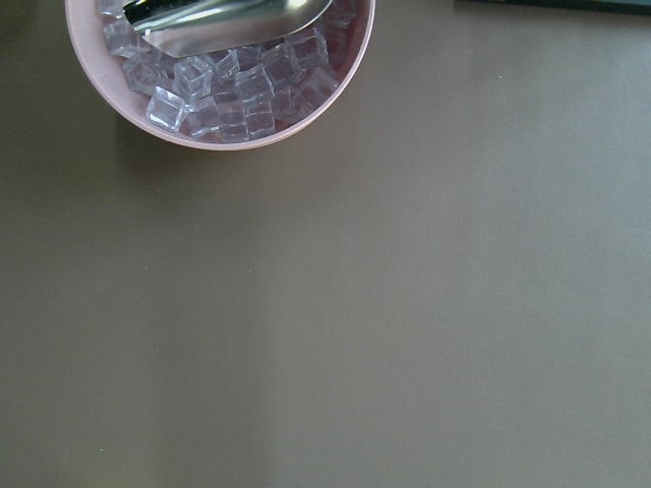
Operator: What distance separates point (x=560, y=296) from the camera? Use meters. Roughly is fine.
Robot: ~0.40 m
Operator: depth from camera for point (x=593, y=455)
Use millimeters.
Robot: ~402 mm
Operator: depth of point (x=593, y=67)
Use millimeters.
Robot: ~404 mm
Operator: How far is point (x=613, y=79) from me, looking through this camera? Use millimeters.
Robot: ~404 mm
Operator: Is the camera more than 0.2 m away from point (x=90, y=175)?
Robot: Yes
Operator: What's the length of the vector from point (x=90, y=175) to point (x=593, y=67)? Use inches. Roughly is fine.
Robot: ~17 in
